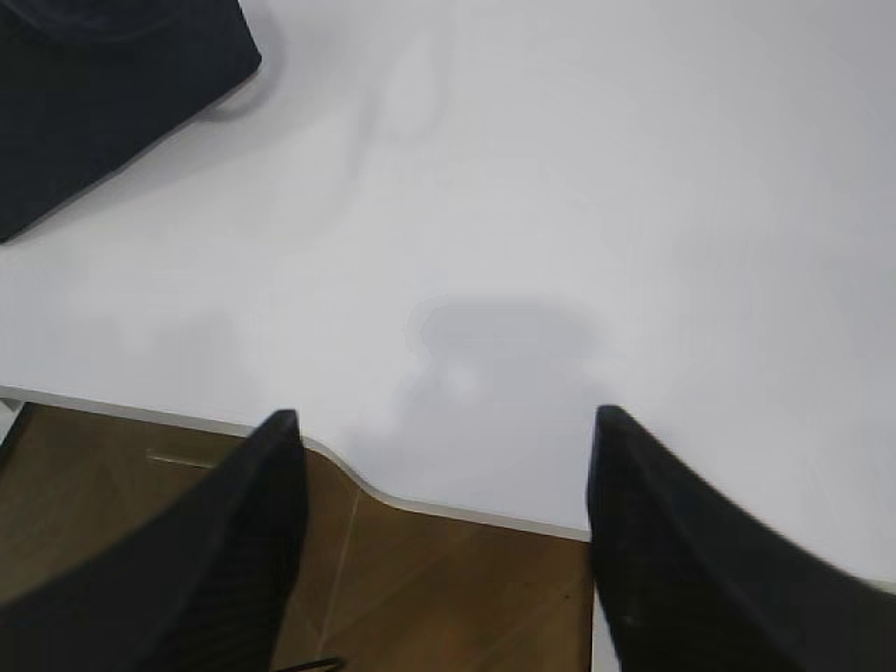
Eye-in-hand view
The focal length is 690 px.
Operator: Still short of the lunch bag at (112,84) after the jaws advance 20 in straight ahead? (Y/N)
Robot: N
Operator: Which way and how far, horizontally and vertically, to line the fingers up with the lunch bag at (112,84)?
Robot: left by 7.5 in, up by 1.0 in
